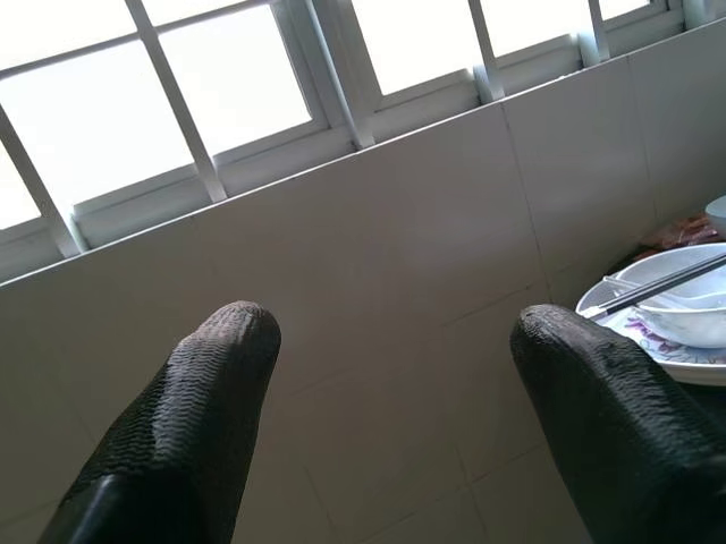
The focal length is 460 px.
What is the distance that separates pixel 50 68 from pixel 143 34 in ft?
0.34

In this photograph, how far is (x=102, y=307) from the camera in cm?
45.0

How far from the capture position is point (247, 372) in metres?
0.08

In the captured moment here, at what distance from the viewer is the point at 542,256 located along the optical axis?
58.1 centimetres

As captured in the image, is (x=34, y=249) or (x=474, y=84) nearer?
(x=34, y=249)

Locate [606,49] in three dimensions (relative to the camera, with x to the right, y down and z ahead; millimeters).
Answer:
(327, -305, 621)

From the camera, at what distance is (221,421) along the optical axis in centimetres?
6.8

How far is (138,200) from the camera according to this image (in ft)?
1.71

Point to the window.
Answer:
(228, 102)

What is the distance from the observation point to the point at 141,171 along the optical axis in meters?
0.52

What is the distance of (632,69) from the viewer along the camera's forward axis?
0.58 m

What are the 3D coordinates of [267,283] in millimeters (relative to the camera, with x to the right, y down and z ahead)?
(-105, 12, 490)

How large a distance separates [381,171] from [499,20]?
30.1 cm

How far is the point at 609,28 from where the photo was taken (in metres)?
0.65

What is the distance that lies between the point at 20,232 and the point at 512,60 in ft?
2.07

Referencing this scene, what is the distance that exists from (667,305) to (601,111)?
0.953 ft

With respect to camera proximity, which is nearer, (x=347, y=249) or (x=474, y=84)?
(x=347, y=249)

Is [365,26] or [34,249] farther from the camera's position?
[365,26]
